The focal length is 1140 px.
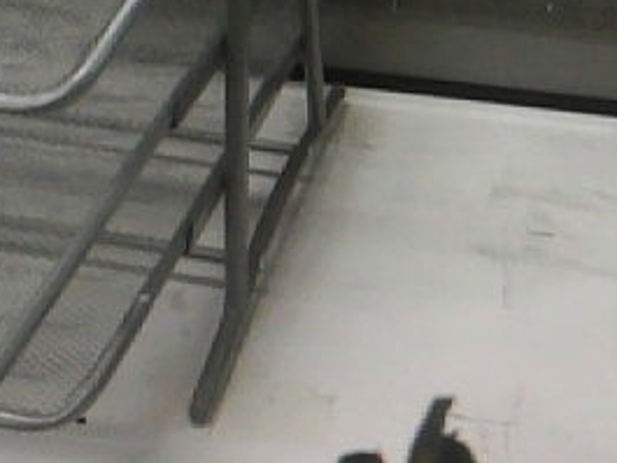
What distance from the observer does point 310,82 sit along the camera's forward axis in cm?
63.8

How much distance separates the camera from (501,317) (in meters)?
0.53

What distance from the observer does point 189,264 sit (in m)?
0.56

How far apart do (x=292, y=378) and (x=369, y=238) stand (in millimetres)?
108

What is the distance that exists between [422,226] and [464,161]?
0.221 feet

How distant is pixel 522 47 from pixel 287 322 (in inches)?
9.72

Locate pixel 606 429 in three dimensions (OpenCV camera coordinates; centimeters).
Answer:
(12.5, 8.3, 47.5)

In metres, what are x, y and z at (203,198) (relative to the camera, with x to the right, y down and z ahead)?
(-0.044, -0.014, 0.483)

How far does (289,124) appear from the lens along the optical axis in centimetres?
66.0

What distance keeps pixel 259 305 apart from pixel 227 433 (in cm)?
8.2

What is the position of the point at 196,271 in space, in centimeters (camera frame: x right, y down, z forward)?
(-5.4, 1.9, 56.0)

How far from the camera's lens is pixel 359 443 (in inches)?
18.49

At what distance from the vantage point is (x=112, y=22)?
39.0 cm

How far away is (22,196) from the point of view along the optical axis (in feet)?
1.92

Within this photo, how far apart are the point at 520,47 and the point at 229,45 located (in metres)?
0.26

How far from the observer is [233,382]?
1.635 feet

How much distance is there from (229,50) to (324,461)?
17.2cm

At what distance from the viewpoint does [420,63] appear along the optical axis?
69.2 cm
